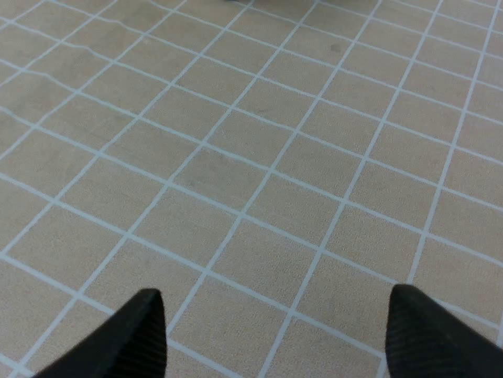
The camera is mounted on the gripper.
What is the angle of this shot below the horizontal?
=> 51°
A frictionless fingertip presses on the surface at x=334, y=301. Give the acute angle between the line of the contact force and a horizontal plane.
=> 90°
